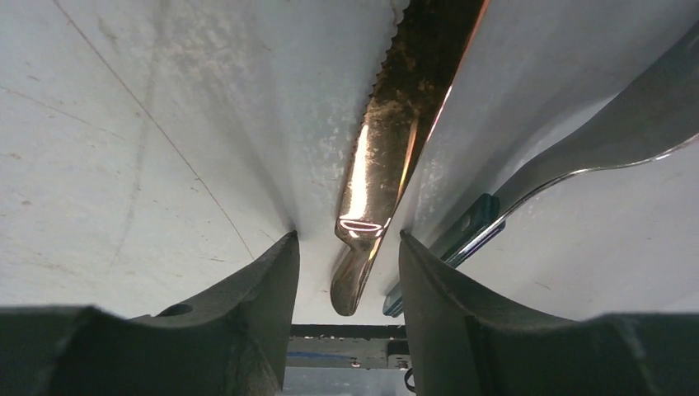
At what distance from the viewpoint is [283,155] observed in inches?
4.27

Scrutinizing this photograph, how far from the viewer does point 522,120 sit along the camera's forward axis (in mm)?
93

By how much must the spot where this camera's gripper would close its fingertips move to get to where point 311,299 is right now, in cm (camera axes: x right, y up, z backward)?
(-2.4, -4.5, -6.9)

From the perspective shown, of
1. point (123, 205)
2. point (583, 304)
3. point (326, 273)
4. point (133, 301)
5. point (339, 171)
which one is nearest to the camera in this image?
point (339, 171)

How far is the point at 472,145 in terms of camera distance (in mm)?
102

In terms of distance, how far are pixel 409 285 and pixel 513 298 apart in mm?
117

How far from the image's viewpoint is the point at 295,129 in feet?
0.326

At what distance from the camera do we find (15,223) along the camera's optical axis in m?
0.150

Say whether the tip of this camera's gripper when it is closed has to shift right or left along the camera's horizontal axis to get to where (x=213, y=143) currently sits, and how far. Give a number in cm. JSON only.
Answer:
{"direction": "left", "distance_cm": 4.0}

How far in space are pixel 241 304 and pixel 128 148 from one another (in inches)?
2.62

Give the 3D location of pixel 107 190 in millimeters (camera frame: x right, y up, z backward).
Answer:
(-88, 3, -127)

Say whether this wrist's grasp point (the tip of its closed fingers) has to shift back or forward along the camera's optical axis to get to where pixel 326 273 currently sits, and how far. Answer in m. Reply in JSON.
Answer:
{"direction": "forward", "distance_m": 0.035}

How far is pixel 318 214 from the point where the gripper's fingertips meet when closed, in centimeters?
2.0

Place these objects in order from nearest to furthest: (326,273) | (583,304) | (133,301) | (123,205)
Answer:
(123,205), (326,273), (583,304), (133,301)

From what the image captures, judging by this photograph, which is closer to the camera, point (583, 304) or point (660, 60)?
point (660, 60)

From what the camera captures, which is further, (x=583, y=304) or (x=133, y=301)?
(x=133, y=301)

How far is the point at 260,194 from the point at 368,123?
5.2cm

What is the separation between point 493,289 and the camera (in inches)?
7.65

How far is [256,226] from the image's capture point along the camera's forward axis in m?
0.146

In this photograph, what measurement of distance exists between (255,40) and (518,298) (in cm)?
19.8

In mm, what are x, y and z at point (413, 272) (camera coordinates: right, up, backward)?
(19, -24, -114)

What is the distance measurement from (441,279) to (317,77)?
0.199 feet

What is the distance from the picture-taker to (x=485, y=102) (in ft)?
0.292

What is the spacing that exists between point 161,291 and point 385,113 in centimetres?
19.5

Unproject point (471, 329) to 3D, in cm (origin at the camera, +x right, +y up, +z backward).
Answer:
(2.0, -2.2, -6.0)

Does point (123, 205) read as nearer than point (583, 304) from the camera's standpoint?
Yes

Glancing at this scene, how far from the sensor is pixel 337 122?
97 mm
